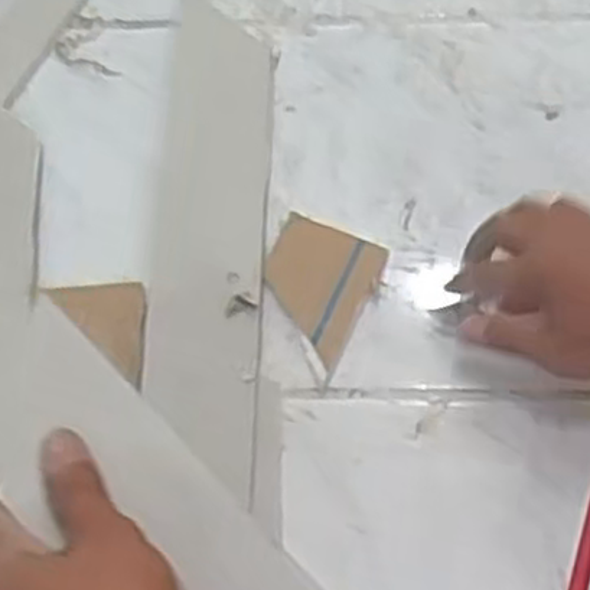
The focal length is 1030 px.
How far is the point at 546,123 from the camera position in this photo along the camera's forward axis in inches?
28.31

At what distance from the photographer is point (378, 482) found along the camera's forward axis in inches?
24.98

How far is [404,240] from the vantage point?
0.696 meters

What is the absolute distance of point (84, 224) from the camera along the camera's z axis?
70.9cm

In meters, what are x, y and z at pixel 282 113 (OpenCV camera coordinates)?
(-0.009, -0.133, 0.746)

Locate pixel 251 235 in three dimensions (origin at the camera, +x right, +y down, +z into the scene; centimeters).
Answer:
(-2.9, -4.1, 69.8)

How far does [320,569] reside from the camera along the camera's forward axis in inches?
24.38

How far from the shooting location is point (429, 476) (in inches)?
24.92

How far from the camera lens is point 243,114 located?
0.748 m

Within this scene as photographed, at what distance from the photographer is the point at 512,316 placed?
1.896 ft

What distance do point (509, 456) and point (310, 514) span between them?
0.412ft

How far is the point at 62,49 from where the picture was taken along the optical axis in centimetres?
77.8

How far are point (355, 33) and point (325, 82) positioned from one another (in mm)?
47

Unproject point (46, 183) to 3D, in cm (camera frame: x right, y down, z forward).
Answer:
(-17.2, -7.8, 72.5)

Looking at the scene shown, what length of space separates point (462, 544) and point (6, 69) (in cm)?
46.4

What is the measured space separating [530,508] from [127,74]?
42.1 cm
